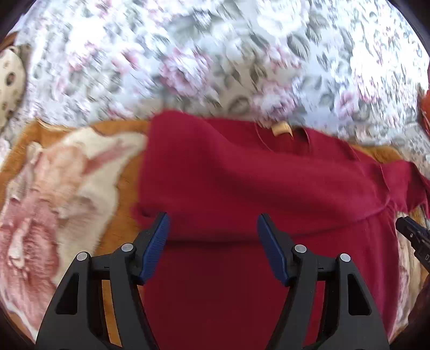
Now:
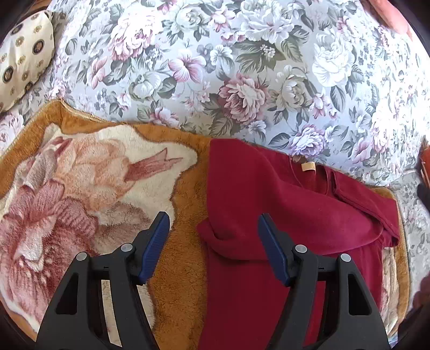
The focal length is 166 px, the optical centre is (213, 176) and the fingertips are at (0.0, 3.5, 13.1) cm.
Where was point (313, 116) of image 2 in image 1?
[272, 71]
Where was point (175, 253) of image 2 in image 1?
[114, 238]
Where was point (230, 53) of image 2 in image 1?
[165, 33]
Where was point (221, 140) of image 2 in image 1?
[158, 117]
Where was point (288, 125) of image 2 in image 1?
[244, 87]
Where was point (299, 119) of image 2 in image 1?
[254, 78]
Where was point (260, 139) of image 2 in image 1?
[216, 109]
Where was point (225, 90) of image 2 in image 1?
[166, 69]
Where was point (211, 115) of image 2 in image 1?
[159, 98]
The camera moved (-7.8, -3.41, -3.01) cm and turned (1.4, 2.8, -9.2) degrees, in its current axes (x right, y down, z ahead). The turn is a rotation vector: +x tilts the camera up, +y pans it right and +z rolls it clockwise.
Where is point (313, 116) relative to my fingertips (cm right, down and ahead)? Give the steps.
Match in image 1: (272, 71)
Lens distortion: too large to triangulate
Estimated depth ≈ 25.4 cm
Right of the camera ≈ 18.7 cm
Down from the camera ≈ -11.2 cm
Offset = (right, down, depth) - fingertips = (18.7, -11.2, 25.4) - (0.0, 3.5, 13.1) = (18.7, -14.7, 12.3) cm
Would the fingertips close on that exact spot? no
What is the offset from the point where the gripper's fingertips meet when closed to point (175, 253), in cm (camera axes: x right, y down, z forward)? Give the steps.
Match in image 1: (114, 238)
Lens distortion: too large to triangulate
Estimated depth ≈ 16.9 cm
Right of the camera ≈ -4.3 cm
Down from the camera ≈ 8.6 cm
Offset = (right, down, depth) - fingertips = (-4.3, 8.6, 16.9) - (0.0, 3.5, 13.1) = (-4.3, 5.1, 3.8) cm
Would the fingertips close on that exact spot? no
